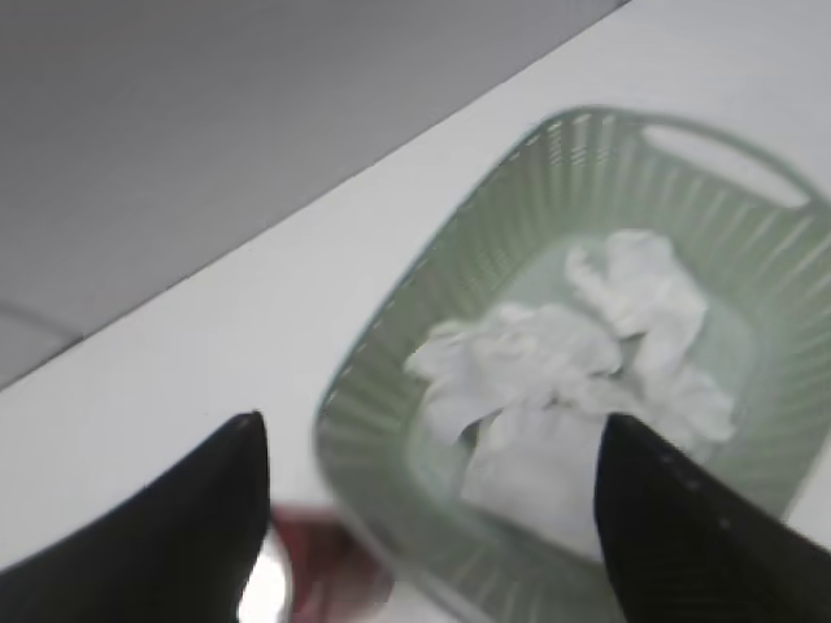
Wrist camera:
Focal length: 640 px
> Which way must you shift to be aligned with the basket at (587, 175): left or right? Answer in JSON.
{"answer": "right"}
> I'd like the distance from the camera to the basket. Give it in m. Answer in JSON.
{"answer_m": 0.296}
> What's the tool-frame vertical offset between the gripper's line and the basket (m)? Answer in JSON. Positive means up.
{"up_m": 0.020}
